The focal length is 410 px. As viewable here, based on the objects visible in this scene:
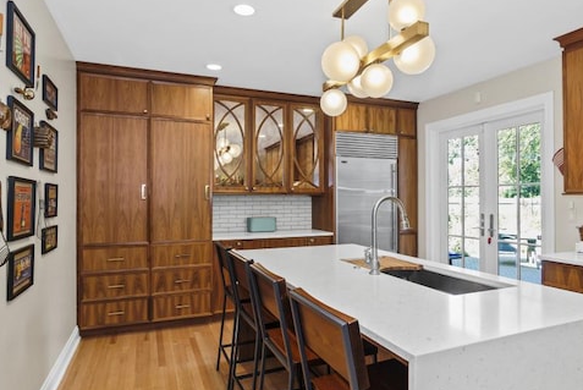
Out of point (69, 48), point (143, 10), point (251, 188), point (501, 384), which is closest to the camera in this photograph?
point (501, 384)

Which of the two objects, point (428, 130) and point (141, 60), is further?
point (428, 130)

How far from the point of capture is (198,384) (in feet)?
9.20

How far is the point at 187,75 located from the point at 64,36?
45.7 inches

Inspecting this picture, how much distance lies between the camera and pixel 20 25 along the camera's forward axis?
2149 mm

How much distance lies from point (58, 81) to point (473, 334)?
3150 millimetres

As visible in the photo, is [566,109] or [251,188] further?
[251,188]

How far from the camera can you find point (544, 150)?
352cm

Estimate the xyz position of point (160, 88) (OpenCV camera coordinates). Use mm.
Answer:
(-1267, -1033, 4096)

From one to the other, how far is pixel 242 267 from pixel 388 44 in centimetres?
143

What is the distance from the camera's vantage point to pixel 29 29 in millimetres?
2309

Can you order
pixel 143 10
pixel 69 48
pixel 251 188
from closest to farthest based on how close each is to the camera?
pixel 143 10, pixel 69 48, pixel 251 188

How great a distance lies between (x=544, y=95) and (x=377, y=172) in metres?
1.95

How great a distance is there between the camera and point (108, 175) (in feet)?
12.7

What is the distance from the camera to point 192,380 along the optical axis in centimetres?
287

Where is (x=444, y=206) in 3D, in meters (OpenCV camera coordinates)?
(1.85, 0.13, 4.86)

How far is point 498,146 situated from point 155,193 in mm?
3455

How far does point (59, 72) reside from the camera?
3116 millimetres

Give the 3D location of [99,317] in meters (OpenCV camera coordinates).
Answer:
(-1.75, 1.12, 3.83)

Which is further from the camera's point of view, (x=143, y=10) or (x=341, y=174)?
(x=341, y=174)

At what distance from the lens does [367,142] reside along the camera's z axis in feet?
16.2

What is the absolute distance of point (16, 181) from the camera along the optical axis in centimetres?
203

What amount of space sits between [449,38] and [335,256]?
6.18ft
